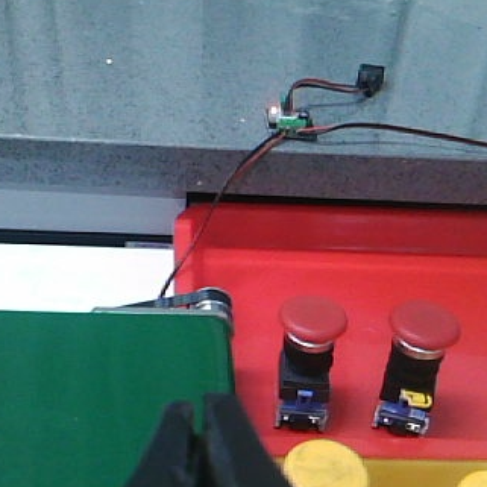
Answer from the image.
Does the red button at 427,325 have a width larger than 0.021 meters?
[A] No [B] Yes
B
What's the range from the camera to the red button at 427,325?
[A] 0.584 meters [B] 0.832 meters [C] 0.411 meters [D] 0.288 meters
C
